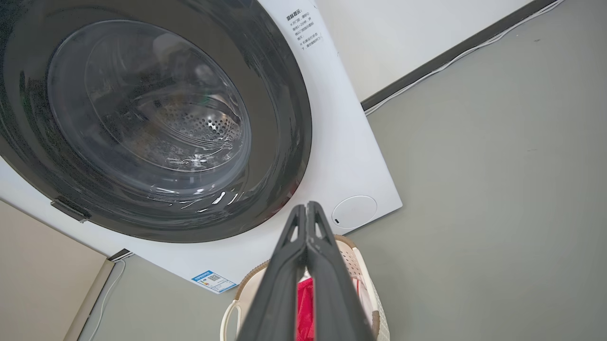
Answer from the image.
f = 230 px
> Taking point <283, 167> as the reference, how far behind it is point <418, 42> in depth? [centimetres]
39.6 centimetres.
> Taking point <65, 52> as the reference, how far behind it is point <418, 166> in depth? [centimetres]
36.8 centimetres.
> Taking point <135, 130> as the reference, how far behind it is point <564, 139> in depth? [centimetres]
6.8 centimetres.
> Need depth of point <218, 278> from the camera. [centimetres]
61.7 centimetres.
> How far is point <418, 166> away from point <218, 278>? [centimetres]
62.8 centimetres.
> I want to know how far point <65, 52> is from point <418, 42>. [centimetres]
95.7 centimetres.
